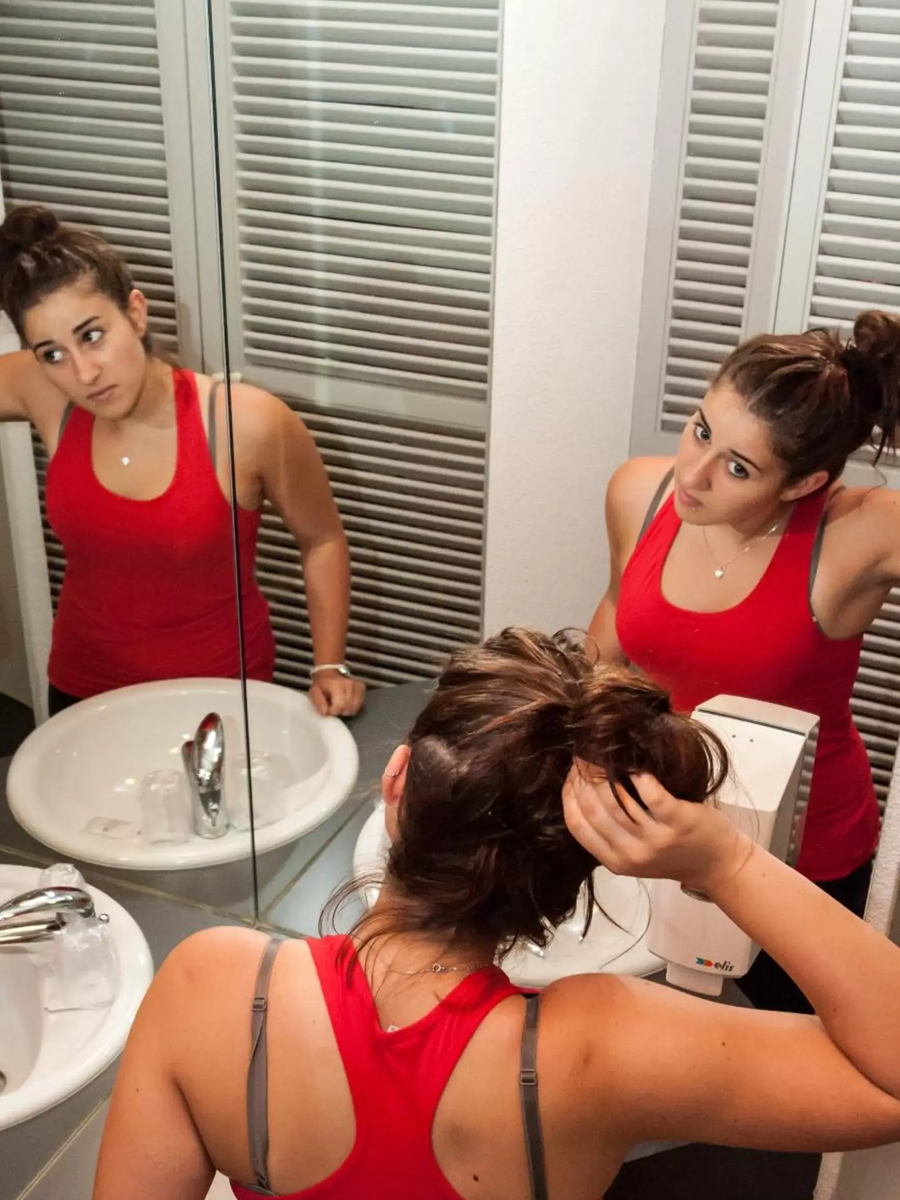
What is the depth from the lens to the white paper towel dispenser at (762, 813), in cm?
142.6
